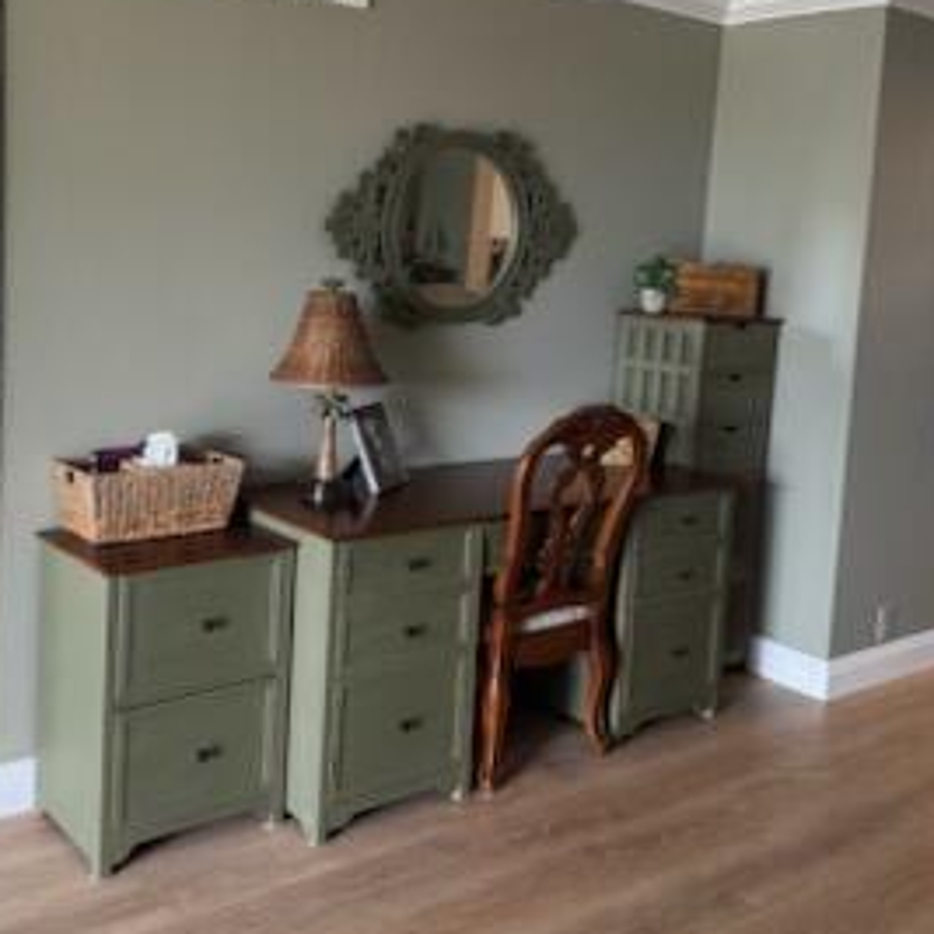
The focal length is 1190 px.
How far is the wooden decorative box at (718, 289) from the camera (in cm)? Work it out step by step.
Edges: (670, 286), (766, 293)
Real size: about 32.8 cm
Size in the image = sqrt((766 - 670)^2 + (293 - 286)^2) = 96 px
Distance from the camera = focal length * real size / size in the image = 1190 * 32.8 / 96 = 406.6 cm
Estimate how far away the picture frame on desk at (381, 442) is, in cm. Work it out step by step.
Edges: (365, 404), (389, 492)
Real size: about 25.4 cm
Size in the image = sqrt((389 - 365)^2 + (492 - 404)^2) = 91 px
Distance from the camera = focal length * real size / size in the image = 1190 * 25.4 / 91 = 332.2 cm
